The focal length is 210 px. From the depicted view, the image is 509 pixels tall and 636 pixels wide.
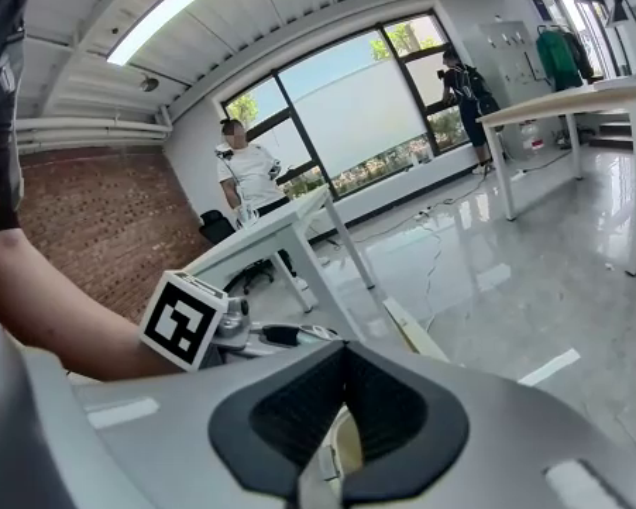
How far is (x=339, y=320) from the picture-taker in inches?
24.68

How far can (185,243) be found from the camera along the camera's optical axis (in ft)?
8.957

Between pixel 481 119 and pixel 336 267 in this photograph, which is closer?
pixel 481 119

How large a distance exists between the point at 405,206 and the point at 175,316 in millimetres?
2640

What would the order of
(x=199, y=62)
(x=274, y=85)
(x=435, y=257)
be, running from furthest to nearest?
(x=274, y=85)
(x=199, y=62)
(x=435, y=257)

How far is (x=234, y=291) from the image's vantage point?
9.326ft

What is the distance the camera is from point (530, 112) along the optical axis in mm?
547

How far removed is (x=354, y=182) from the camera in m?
2.858

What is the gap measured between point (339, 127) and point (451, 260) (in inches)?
92.55

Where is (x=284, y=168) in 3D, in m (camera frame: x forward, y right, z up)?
(2.939, -0.510, 1.231)

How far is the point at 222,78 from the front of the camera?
2.208 m

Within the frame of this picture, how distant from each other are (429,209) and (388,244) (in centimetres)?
61.8

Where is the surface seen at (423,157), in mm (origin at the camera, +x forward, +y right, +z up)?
(2532, 1442, 1353)

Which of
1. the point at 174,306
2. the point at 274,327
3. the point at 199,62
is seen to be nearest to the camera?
the point at 174,306

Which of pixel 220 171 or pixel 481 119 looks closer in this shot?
pixel 481 119

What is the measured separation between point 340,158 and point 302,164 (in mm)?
547

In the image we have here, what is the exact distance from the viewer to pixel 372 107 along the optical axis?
2.414m

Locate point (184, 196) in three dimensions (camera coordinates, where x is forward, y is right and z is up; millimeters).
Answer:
(2941, -2036, 829)

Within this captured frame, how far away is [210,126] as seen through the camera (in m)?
2.579

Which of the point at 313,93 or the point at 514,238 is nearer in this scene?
the point at 514,238

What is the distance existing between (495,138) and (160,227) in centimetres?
344.0

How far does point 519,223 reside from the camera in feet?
3.313

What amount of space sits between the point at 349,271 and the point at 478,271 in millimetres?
1011
